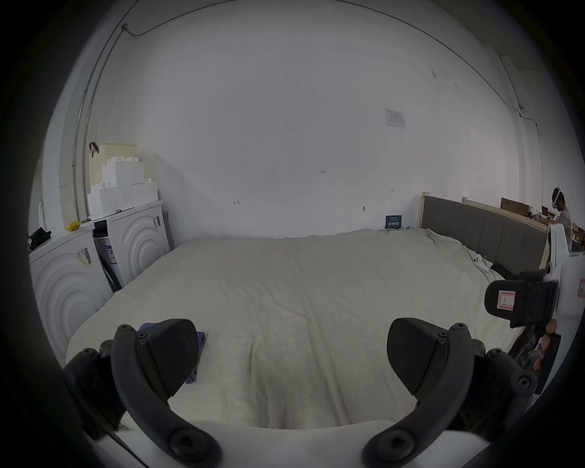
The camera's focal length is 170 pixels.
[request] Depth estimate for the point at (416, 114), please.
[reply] 1077 millimetres.
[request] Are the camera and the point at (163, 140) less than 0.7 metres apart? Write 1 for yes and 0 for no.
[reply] 0
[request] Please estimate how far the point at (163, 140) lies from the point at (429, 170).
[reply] 2382 millimetres.
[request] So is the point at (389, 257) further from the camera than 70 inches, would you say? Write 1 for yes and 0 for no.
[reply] 0
